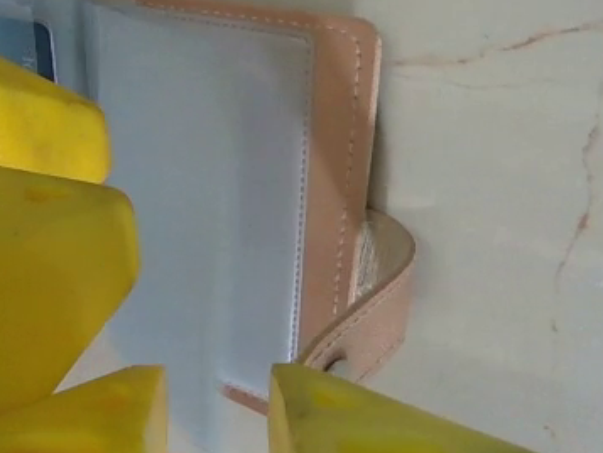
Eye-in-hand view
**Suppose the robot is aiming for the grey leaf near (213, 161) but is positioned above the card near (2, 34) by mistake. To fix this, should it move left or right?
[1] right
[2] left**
[1]

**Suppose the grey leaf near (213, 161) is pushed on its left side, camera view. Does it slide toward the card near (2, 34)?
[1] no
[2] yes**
[1]

